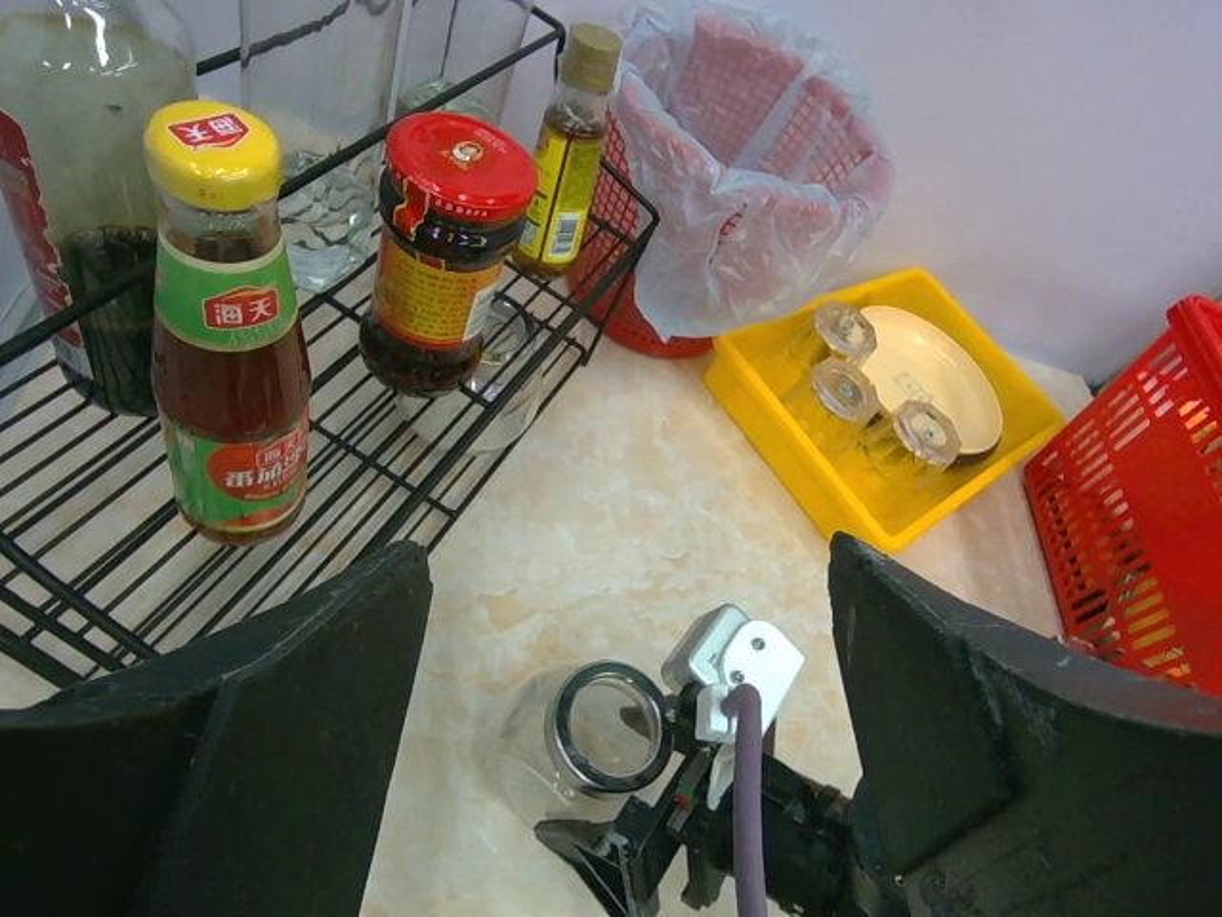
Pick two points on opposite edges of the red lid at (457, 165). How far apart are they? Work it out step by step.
Actual size ≈ 6.5 cm
Opposite edges: (386, 144), (536, 188)
Apparent size = √((536 − 386)² + (188 − 144)²) = 156 px
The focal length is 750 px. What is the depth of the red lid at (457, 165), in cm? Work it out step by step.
Depth = focal length × actual size ÷ apparent size = 750 × 6.5 ÷ 156 = 31.2 cm
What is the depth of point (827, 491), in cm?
63.1
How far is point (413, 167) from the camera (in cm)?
30.7
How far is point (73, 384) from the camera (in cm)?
33.1
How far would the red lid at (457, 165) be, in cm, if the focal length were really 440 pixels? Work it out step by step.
Depth = focal length × actual size ÷ apparent size = 440 × 6.5 ÷ 156 = 18.3 cm
